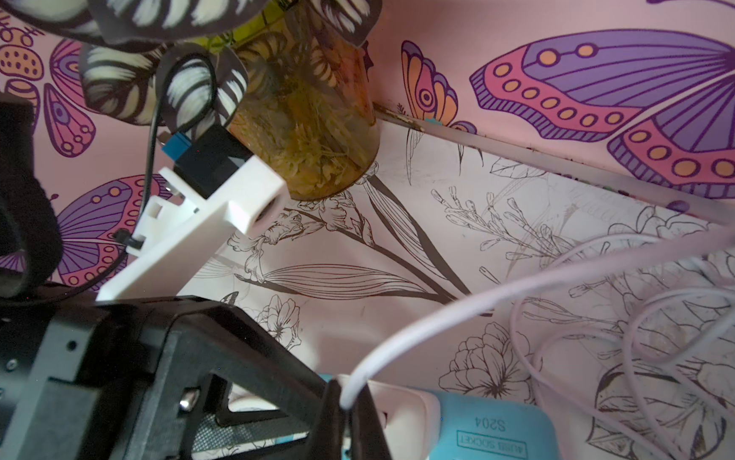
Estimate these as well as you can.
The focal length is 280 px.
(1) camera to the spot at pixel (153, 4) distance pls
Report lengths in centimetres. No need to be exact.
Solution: 8 centimetres.
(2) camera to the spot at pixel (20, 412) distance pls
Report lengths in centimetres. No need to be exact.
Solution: 7 centimetres.
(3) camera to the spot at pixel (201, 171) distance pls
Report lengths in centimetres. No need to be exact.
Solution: 12 centimetres.
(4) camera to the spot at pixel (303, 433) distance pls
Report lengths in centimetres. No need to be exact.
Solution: 14 centimetres.
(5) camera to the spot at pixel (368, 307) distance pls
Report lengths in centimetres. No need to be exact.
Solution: 24 centimetres.
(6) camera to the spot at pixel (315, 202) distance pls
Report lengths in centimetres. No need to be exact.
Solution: 32 centimetres.
